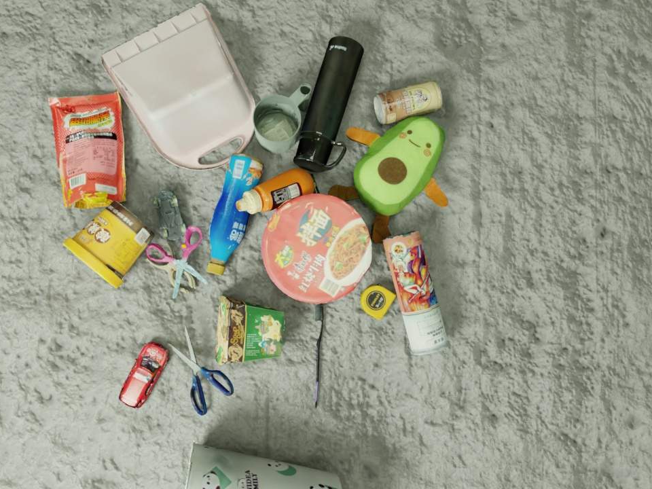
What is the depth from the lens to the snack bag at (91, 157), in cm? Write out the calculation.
Opposite edges: (84, 96), (93, 208)
Physical size across the view: about 20.2 cm
Apparent size = sqrt((93 - 84)^2 + (208 - 96)^2) = 112 px
Focal length: about 620 px
Distance = focal length * physical size / apparent size = 620 * 20.2 / 112 = 111.8 cm
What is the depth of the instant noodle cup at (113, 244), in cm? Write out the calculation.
Opposite edges: (67, 238), (121, 284)
Physical size across the view: about 12.4 cm
Apparent size = sqrt((121 - 67)^2 + (284 - 238)^2) = 71 px
Distance = focal length * physical size / apparent size = 620 * 12.4 / 71 = 108.3 cm
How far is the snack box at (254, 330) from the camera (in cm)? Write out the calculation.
Opposite edges: (216, 329), (284, 329)
Physical size across the view: about 11.9 cm
Apparent size = 284 - 216 = 68 px
Distance = focal length * physical size / apparent size = 620 * 11.9 / 68 = 108.5 cm
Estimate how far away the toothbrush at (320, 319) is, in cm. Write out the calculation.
Opposite edges: (317, 304), (317, 406)
Physical size across the view: about 18.7 cm
Apparent size = 406 - 304 = 102 px
Distance = focal length * physical size / apparent size = 620 * 18.7 / 102 = 113.7 cm
